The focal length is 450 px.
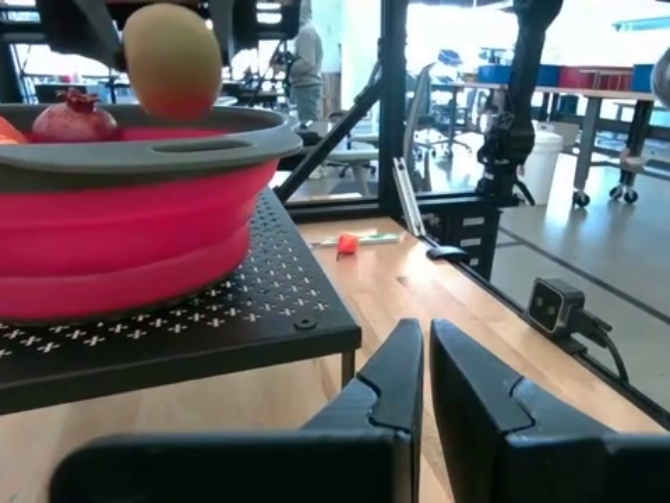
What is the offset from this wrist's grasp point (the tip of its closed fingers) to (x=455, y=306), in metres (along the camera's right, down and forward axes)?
(0.118, 0.043, 0.401)

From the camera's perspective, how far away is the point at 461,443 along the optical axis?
3.00 inches

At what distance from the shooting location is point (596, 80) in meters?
3.46

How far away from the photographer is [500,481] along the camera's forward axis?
0.190 ft

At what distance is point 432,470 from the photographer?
29.9 centimetres

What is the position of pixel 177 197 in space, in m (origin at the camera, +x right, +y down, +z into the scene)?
(-0.058, -0.020, 0.175)

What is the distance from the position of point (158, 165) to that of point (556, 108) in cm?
563.2

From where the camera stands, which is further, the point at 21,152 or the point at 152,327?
the point at 152,327

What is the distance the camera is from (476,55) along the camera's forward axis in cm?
475.4

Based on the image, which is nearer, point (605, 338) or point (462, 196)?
point (605, 338)

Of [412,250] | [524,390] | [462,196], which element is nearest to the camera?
[524,390]

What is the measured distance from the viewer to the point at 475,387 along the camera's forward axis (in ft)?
0.23

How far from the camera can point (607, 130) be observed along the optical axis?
4.23 meters

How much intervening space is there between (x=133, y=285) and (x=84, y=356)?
3.3 centimetres

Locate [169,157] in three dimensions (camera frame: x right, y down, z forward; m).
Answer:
(-0.050, -0.029, 0.145)

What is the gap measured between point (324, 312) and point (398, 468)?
0.18 m

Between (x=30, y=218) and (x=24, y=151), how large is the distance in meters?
0.03

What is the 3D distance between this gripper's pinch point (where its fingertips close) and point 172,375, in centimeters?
12.2

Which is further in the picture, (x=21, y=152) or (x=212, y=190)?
(x=212, y=190)

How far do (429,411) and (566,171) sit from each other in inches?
196.68

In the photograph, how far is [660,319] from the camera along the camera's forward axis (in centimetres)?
216.1

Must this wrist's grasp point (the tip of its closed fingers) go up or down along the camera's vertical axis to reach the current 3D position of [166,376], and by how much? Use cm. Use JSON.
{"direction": "down", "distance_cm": 3.0}

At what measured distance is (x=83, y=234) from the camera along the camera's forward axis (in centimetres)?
17.1

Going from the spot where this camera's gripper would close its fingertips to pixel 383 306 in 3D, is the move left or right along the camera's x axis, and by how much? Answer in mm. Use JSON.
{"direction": "right", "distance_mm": 35}

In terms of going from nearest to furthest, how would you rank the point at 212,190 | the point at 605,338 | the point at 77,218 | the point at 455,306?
1. the point at 77,218
2. the point at 212,190
3. the point at 605,338
4. the point at 455,306

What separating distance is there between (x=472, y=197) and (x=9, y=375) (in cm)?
83.6

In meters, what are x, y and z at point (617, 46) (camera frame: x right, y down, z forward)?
(2.745, -1.991, 4.117)
